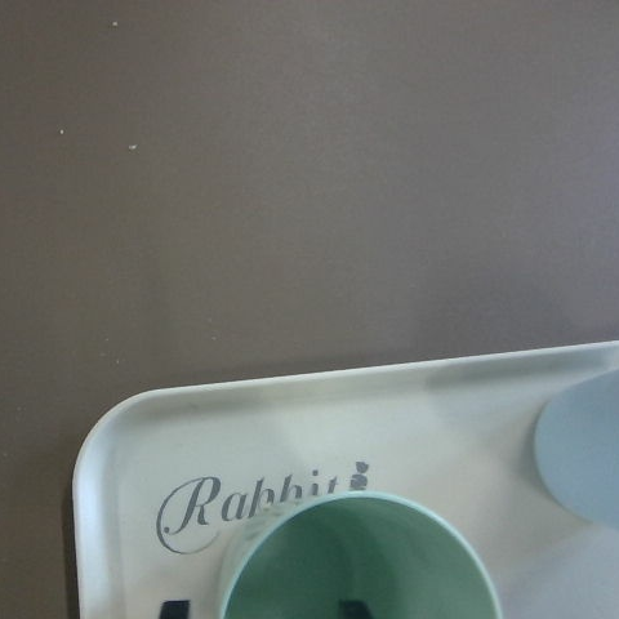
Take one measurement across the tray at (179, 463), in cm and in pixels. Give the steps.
Real size ≈ 19.1 cm
Edges: (74, 479), (538, 479)
Size in the image = 538 - 74 = 464 px
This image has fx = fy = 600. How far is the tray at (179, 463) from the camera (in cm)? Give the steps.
Distance = focal length × real size / size in the image = 600 × 19.1 / 464 = 24.7 cm
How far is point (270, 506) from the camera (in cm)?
23.8
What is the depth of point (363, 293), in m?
0.263
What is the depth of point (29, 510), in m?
0.230
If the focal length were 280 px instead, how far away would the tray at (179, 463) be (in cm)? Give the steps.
Distance = focal length × real size / size in the image = 280 × 19.1 / 464 = 11.5 cm
